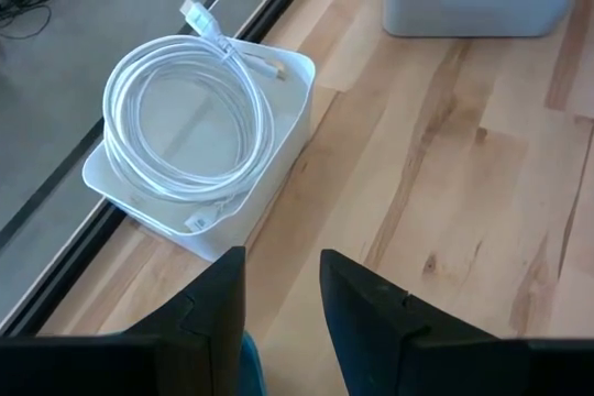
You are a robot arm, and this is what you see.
1. tell me up or down in the wrist image to point at the white coil @ (187, 114)
up
2. Is the tool tip left of the white coil @ (187, 114)? Answer yes or no.
No
3. How far must the jaws travel forward to reach the level of the white coil @ (187, 114) (cm)? Just the number.
29.6
